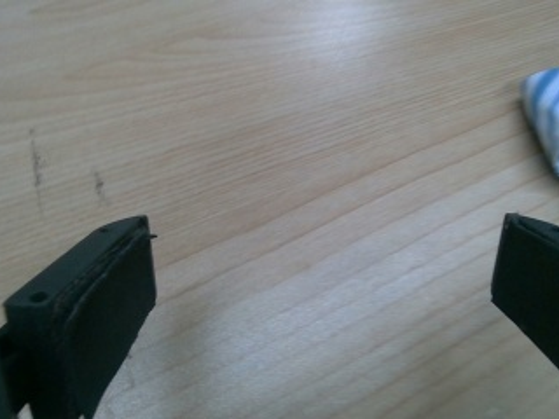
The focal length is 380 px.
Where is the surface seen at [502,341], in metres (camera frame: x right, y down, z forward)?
(0.068, 0.040, 0.114)

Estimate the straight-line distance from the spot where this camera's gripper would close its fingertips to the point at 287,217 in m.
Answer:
0.023

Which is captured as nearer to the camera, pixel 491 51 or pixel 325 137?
pixel 325 137

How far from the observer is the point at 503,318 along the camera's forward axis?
0.385ft

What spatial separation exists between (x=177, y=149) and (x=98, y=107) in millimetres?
43

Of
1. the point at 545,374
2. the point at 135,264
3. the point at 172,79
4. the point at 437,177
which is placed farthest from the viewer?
the point at 172,79

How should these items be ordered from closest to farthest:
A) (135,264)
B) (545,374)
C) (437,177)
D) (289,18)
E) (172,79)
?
(135,264), (545,374), (437,177), (172,79), (289,18)

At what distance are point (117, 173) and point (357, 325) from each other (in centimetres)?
10.2

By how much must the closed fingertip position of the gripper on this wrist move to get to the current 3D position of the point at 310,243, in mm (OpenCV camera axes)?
(0, 4, 16)

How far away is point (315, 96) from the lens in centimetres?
16.3

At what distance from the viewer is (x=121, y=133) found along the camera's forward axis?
0.503 feet

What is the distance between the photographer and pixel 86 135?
153 mm

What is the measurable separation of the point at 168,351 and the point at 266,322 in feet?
0.100

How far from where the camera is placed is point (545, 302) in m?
0.078

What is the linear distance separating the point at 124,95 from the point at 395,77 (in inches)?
4.69

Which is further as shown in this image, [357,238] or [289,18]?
[289,18]

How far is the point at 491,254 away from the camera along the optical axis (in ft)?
0.419

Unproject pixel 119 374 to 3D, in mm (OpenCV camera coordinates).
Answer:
(-46, 48, 110)

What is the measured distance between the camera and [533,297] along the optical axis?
0.082 meters

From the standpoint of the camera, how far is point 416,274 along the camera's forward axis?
124mm

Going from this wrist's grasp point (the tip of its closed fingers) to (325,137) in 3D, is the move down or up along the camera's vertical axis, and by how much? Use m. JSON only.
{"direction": "up", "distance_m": 0.037}

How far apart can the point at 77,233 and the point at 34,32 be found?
119 millimetres

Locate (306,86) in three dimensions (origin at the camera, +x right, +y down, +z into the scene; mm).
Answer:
(12, -54, 166)

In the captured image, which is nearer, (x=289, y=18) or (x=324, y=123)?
(x=324, y=123)

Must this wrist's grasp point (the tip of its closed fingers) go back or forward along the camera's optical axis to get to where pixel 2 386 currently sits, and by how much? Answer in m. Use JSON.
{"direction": "back", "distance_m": 0.064}

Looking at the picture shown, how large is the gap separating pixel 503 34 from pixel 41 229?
221 mm

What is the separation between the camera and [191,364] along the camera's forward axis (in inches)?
4.38
